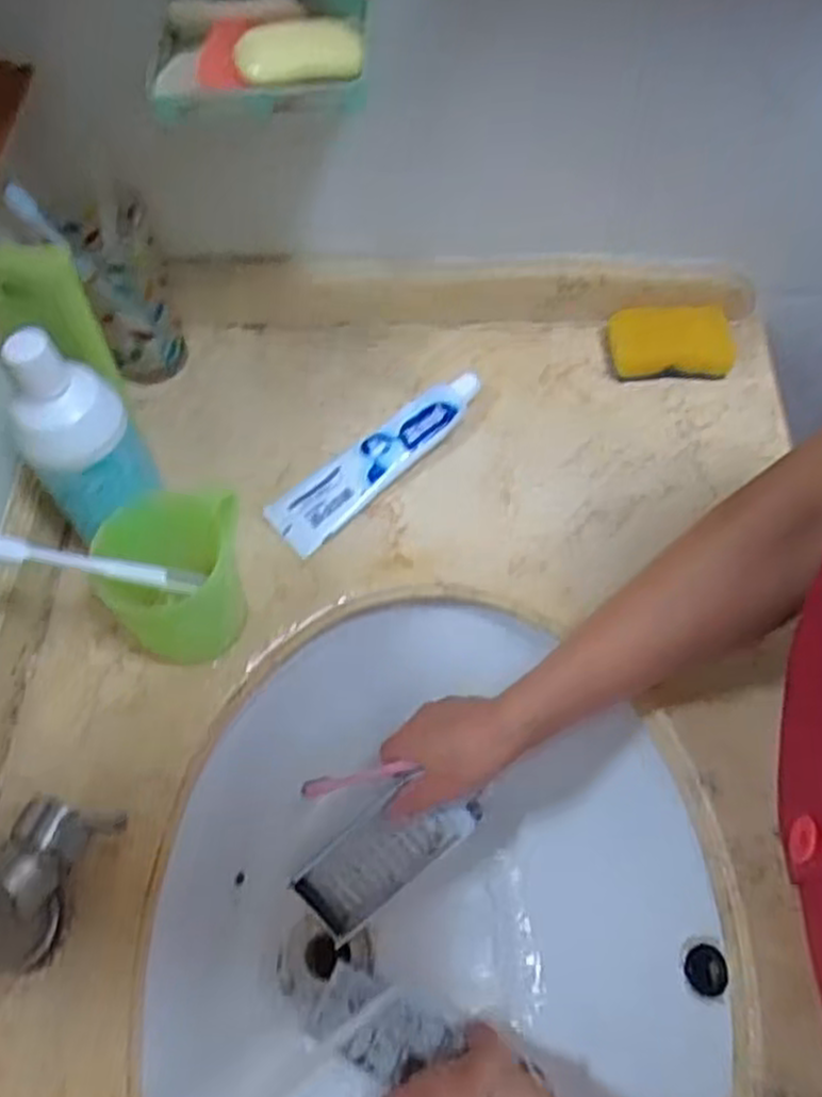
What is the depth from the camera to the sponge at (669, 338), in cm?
68.8
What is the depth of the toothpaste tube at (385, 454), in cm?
64.4
